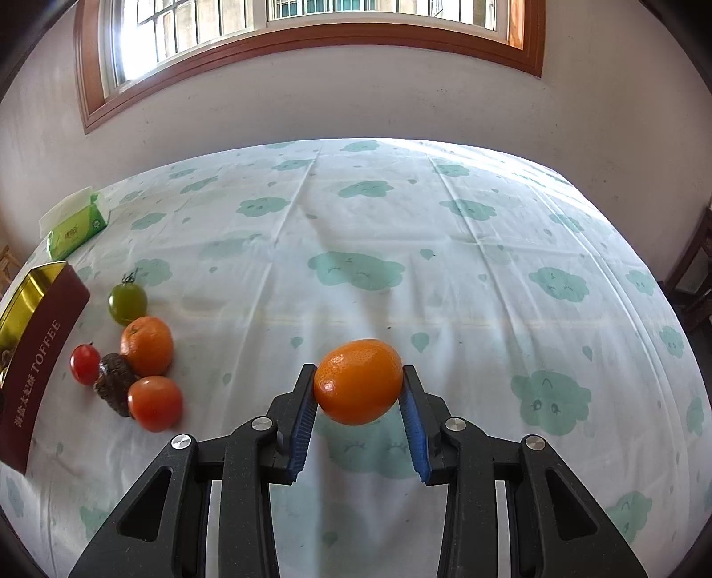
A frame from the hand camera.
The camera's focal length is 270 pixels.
If crop_x is updated from the red tomato at [154, 398]'s center x to the small orange fruit at [359, 378]'s center x, does the crop move toward the right or left?
A: left
B: right
=> B
Moving sideways, through which edge could the red tomato at [154, 398] leave the frame only after the longer trip: right or left?
A: left
B: right
=> B
Moving sideways at a steady speed, the green tomato at [127, 298] would exit the picture quickest by heading which way, right or left?
A: left
B: right
=> A
If a loop walks image rows from top to bottom, which of the green tomato at [127, 298] or the red tomato at [154, 398] does it hit last?
A: the green tomato
B: the red tomato
=> B
Would the small orange fruit at [359, 378] need a longer hook than the green tomato at [127, 298] to pull it in to the camera?
A: no
B: yes
=> A
A mislabeled point sits on the green tomato at [127, 298] although it was supposed to mark the small orange fruit at [359, 378]. Is the mistake an offset to the left or right?
A: right
B: left
=> B
